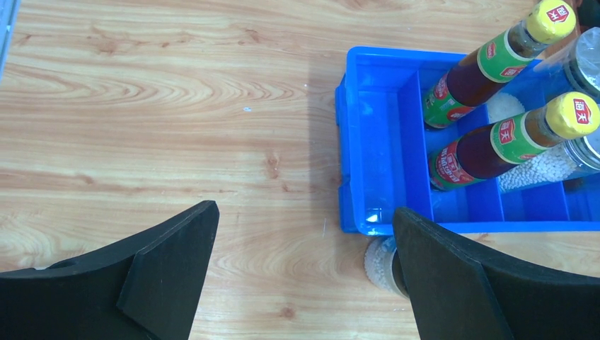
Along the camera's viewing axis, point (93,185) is 34.3 cm out.
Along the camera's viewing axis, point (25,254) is 32.0 cm out.
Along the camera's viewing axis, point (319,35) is 42.1 cm out.
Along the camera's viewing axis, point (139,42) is 38.6 cm out.
